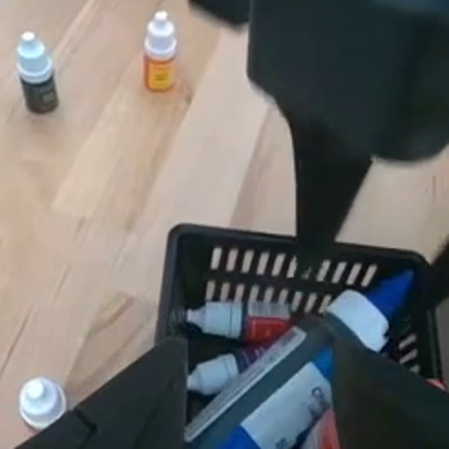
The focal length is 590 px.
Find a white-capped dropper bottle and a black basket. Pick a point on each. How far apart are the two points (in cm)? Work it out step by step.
White-capped dropper bottle: at (161, 30), depth ≈ 32.8 cm
Black basket: at (227, 265), depth ≈ 25.9 cm
Offset across the image ≈ 13.5 cm
Depth offset = 32.8 − 25.9 = 6.9 cm
Total distance = √(offset across the image² + depth offset²) = √(13.5² + 6.9²) = 15.2 cm
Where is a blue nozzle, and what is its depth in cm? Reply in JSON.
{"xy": [389, 292], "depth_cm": 24.6}
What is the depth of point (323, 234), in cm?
21.6
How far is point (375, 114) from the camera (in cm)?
11.0
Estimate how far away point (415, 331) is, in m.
0.24
